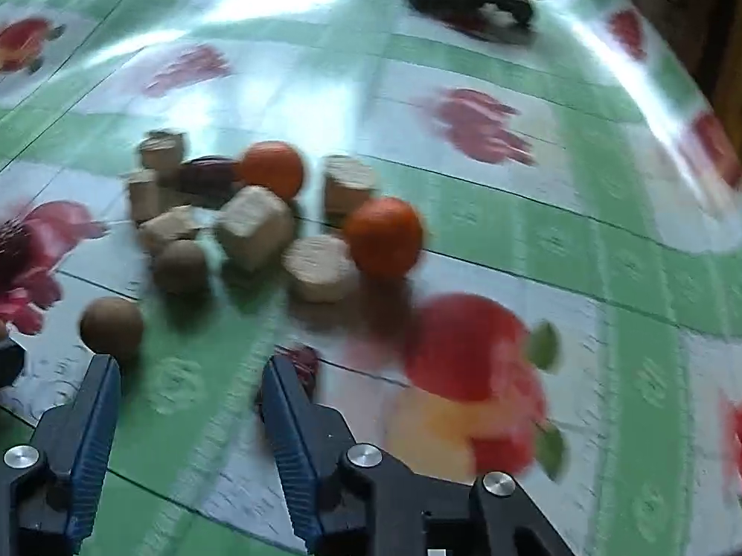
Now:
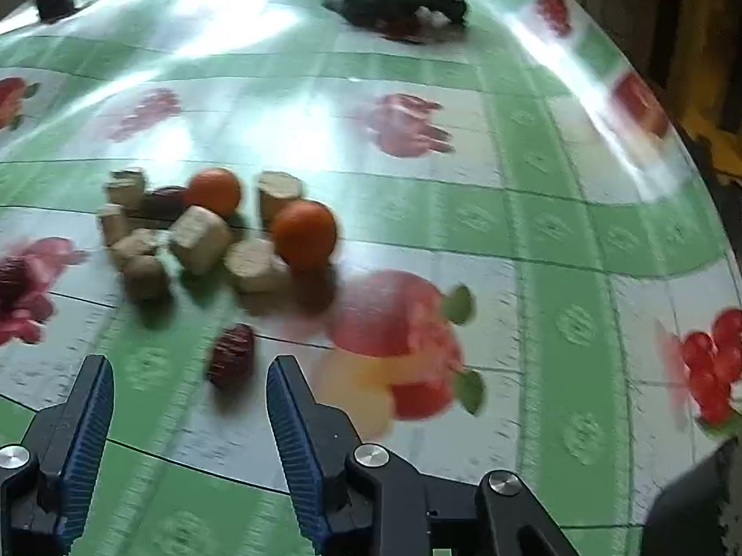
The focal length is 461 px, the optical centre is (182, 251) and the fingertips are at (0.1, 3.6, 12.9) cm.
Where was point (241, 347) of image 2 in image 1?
[302, 375]
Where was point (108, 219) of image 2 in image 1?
[137, 187]
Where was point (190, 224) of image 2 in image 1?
[243, 207]
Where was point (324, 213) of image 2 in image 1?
[412, 215]
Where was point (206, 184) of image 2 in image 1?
[263, 159]
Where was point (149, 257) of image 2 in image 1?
[189, 241]
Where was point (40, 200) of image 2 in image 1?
[53, 156]
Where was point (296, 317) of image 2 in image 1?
[364, 340]
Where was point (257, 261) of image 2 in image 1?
[324, 264]
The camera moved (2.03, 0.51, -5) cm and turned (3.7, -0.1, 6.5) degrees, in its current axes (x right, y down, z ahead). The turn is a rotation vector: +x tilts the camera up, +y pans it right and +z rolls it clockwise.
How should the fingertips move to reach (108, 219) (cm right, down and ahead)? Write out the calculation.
Same point in image 1: (137, 187)
Lens distortion: small
Without the rotation = (137, 187) rotated by (-3.7, 0.1, -6.5) degrees = (133, 222)
Parallax in x = 133 - 108 = 25 px
Pixels from centre = 133 - 182 = -49 px
Depth = (focal length * move right - pixels from centre * move ahead) / parallax = (461 * 2.03 - (-49) * (-5)) / 25 = (935.83 - 245) / 25 = 690.83 / 25 = 27.6 cm
Right of the camera = (x - centre x) * depth / focal length = (108 - 182) * 27.6 / 461 = -4.4 cm
Down from the camera = (y - centre y) * depth / focal length = (219 - 251) * 27.6 / 461 = -1.9 cm
From the fingertips = (right, down, depth) - fingertips = (-4.4, -1.9, 27.6) - (0.1, 3.6, 12.9) = (-4.5, -5.5, 14.7) cm
Between the fingers? no
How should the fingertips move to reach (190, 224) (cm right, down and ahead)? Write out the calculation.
Same point in image 1: (243, 207)
Lens distortion: small
Without the rotation = (243, 207) rotated by (-3.7, 0.1, -6.5) degrees = (240, 230)
Parallax in x = 240 - 190 = 50 px
Pixels from centre = 240 - 182 = 58 px
Depth = (focal length * move right - pixels from centre * move ahead) / parallax = (461 * 2.03 - 58 * (-5)) / 50 = (935.83 - (-290)) / 50 = 1225.83 / 50 = 24.5 cm
Right of the camera = (x - centre x) * depth / focal length = (190 - 182) * 24.5 / 461 = 0.4 cm
Down from the camera = (y - centre y) * depth / focal length = (224 - 251) * 24.5 / 461 = -1.4 cm
From the fingertips = (right, down, depth) - fingertips = (0.4, -1.4, 24.5) - (0.1, 3.6, 12.9) = (0.3, -5.0, 11.6) cm
Between the fingers? no
